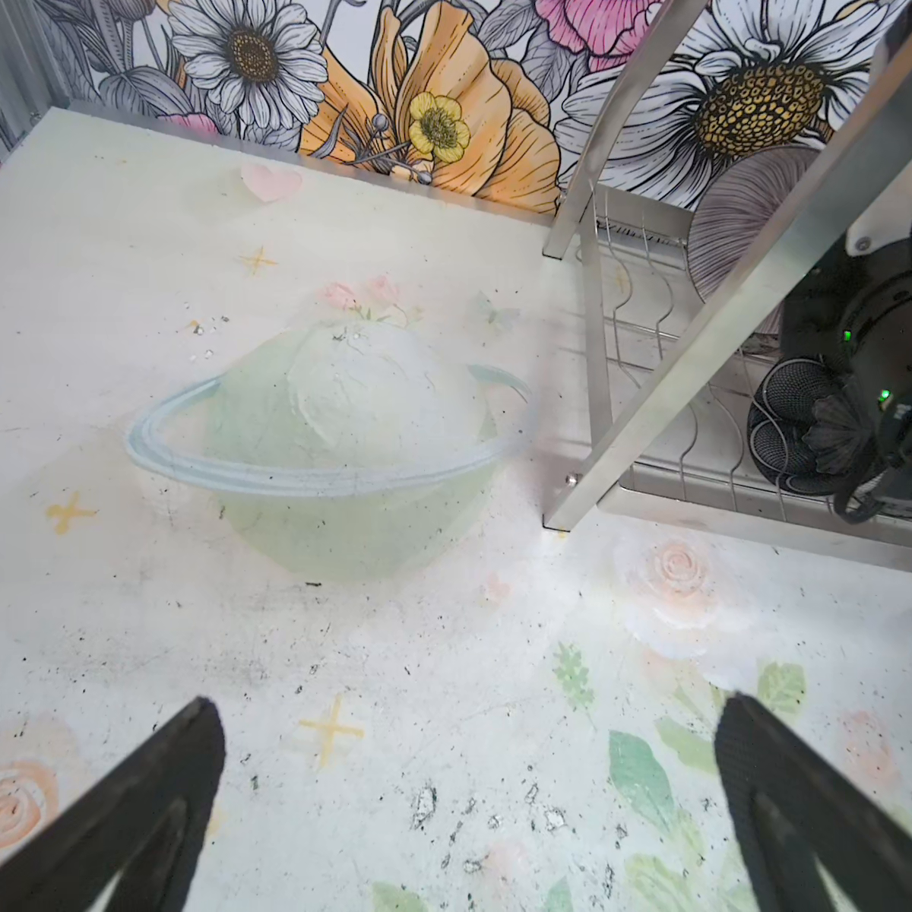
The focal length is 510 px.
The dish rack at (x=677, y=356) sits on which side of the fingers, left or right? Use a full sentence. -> To line up with the dish rack at (x=677, y=356), the gripper must shift right.
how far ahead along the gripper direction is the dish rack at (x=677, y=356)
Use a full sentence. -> Looking down the gripper's axis, the fingertips are behind the dish rack at (x=677, y=356) by 14.9 centimetres.
